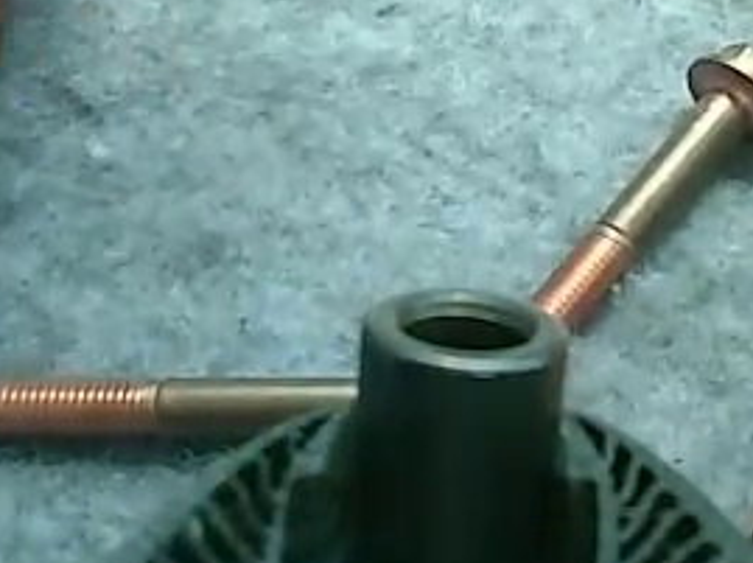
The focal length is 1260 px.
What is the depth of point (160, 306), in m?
0.21
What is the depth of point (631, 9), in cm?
25.4
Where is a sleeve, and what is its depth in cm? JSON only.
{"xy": [463, 536], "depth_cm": 11.6}
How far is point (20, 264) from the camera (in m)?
0.22
